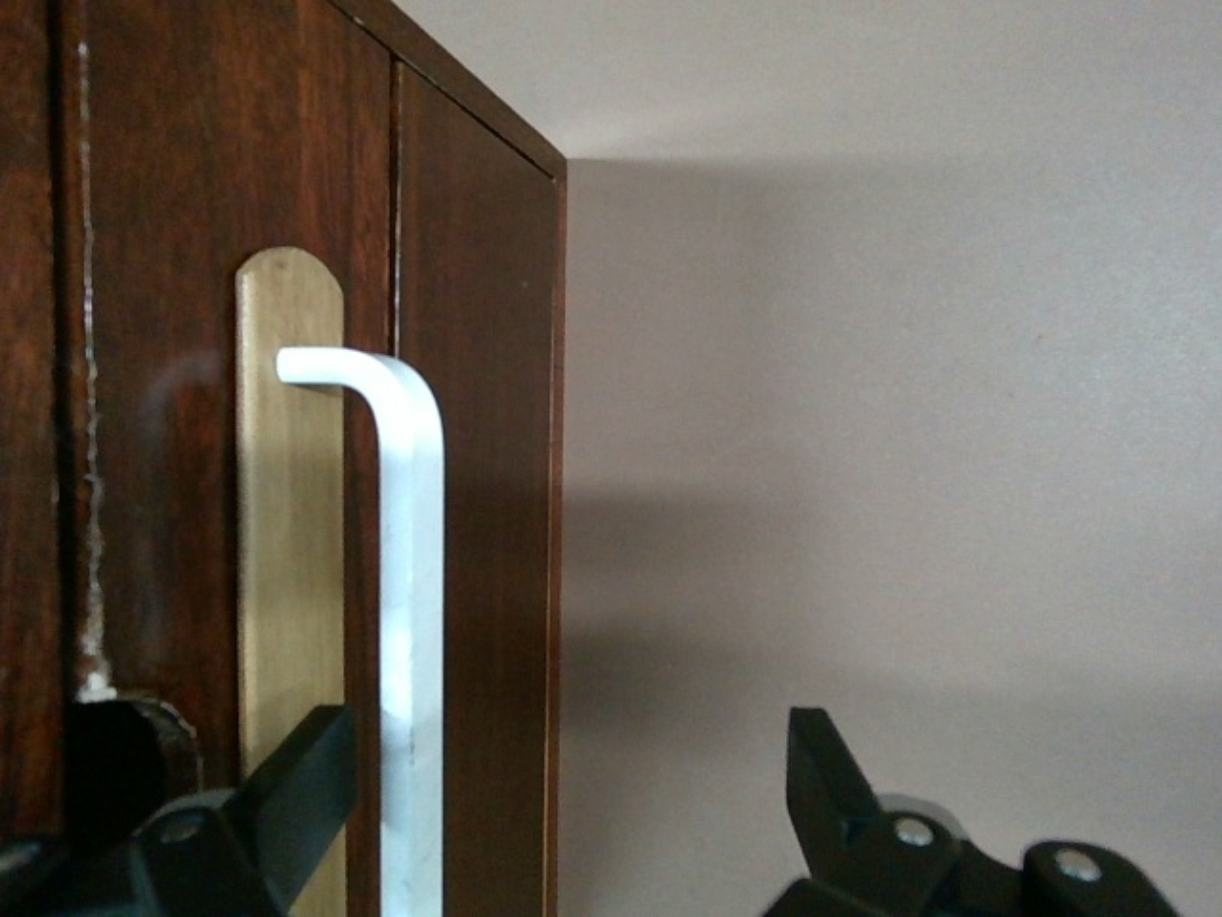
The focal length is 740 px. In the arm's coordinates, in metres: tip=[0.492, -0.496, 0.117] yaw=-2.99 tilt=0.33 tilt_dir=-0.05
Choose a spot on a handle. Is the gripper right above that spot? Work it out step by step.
Handle: pixel (411, 629)
Going straight down, the gripper lands at: (698, 619)
Error right in the image: about -0.023 m
Error up in the image: about 0.031 m
Image right, in the arm's axes = (cos(yaw), sin(yaw)) = (cos(-2.99), sin(-2.99)) = (-0.989, -0.151)
Image up, in the arm's axes = (-sin(yaw), cos(yaw)) = (0.151, -0.989)
Move = error right * image right + error up * image up = -0.023 * (-0.989, -0.151) + 0.031 * (0.151, -0.989) = (0.027, -0.027) m
Target = tip + move = (0.492, -0.496) + (0.027, -0.027) = (0.519, -0.523) m
Distance to move = sqrt(0.027^2 + (-0.027)^2) = 0.038 m
Lined up (within 0.02 m)? 0.038 >= 0.02, so no
